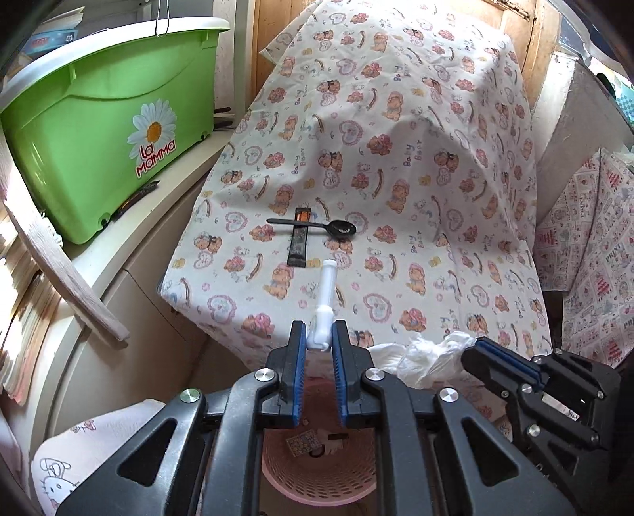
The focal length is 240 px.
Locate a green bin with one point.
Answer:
[98,134]

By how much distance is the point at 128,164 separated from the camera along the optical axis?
0.262m

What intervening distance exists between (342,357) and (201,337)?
58.8cm

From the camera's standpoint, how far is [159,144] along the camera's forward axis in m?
0.311

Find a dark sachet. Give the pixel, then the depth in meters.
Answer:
(298, 242), 0.299 meters

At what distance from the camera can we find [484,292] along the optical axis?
0.288 m

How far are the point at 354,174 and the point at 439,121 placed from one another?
145 millimetres

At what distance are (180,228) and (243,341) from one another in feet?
0.817

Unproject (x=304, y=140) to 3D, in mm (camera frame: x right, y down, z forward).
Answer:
(-15, -176, 312)

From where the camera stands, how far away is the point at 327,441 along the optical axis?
1.577ft

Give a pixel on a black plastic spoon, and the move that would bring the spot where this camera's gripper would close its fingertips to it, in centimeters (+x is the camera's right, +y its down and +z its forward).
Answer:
(336,228), offset (2.8, -8.4, 19.1)

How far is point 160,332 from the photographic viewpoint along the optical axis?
15.04 inches

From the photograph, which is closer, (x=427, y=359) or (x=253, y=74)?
(x=427, y=359)

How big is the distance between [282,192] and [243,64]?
1.107 ft

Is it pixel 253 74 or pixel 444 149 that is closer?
pixel 444 149

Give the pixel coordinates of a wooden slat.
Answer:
(67,278)

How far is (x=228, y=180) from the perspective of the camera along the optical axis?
1.151 ft

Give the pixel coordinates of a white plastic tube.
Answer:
[325,293]

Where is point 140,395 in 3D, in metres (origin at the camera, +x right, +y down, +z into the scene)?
(-0.332, 0.248, 0.324)

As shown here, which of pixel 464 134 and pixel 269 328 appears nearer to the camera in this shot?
pixel 269 328

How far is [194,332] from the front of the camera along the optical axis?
524 mm

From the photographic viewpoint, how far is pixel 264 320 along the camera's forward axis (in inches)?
9.31

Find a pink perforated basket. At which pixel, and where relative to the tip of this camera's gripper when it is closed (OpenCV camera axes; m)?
(317, 468), offset (0.005, 0.452, 0.304)
